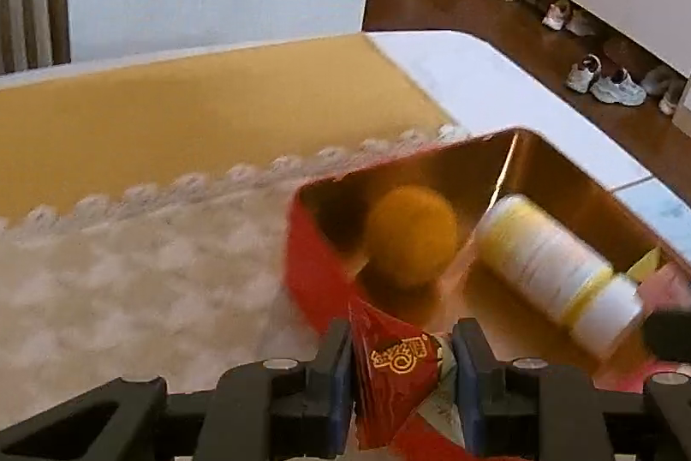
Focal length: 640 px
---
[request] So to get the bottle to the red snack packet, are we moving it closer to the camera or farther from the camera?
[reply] closer
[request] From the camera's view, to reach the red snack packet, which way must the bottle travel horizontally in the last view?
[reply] left
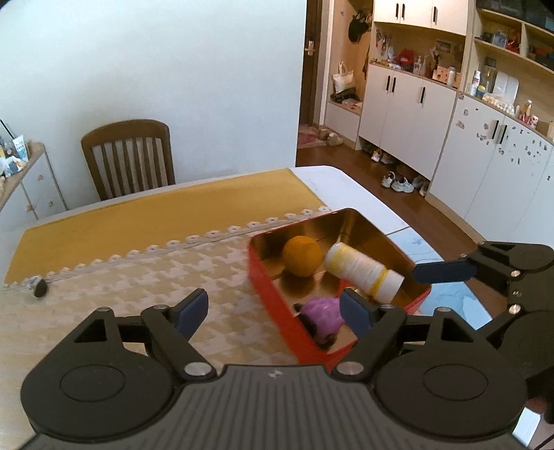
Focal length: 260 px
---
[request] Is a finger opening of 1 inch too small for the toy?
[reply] yes
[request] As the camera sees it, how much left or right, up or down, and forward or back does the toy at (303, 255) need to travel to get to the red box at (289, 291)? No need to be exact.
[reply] left 1 inch, down 2 inches and forward 1 inch
